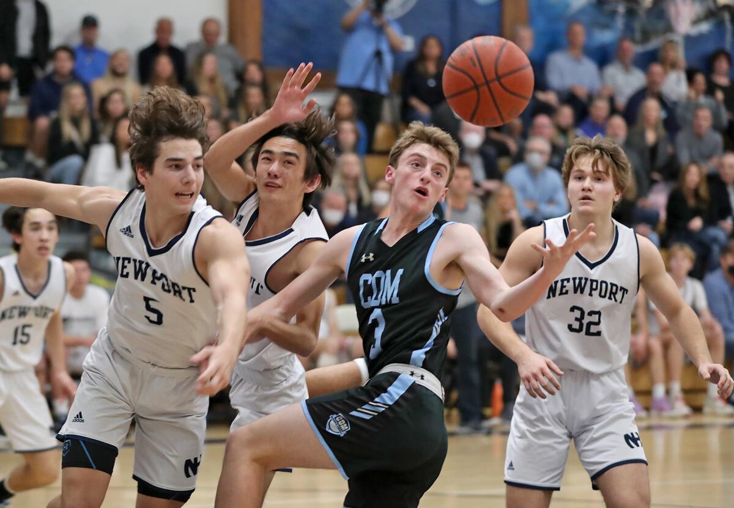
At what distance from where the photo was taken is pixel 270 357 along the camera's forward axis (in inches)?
204

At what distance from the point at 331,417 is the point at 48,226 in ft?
12.1

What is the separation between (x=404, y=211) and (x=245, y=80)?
27.5 ft

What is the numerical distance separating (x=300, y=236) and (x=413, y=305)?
1.08 m

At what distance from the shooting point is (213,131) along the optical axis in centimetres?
1076

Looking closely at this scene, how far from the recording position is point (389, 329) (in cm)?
423

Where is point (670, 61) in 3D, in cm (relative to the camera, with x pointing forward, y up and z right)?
(1587, 282, 443)

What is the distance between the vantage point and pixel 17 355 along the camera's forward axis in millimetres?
7141

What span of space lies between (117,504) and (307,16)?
971 centimetres

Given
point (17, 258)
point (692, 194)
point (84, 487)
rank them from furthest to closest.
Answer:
point (692, 194)
point (17, 258)
point (84, 487)

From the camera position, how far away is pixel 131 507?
6.65 meters

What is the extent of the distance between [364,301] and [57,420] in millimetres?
6316

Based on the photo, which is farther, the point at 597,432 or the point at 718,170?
the point at 718,170

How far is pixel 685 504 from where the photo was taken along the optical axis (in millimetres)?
6754

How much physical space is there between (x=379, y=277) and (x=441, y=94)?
9070mm

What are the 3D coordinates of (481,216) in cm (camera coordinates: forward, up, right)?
(1102, 38, 116)

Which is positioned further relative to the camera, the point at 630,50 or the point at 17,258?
the point at 630,50

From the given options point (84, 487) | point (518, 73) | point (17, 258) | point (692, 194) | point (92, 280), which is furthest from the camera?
point (692, 194)

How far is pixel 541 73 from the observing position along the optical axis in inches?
589

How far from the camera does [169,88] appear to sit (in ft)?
15.4

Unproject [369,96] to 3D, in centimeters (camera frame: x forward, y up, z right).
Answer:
(1320, 191, 3)

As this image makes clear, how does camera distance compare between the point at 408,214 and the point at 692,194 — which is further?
the point at 692,194

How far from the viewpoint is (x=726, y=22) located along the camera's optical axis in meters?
17.7
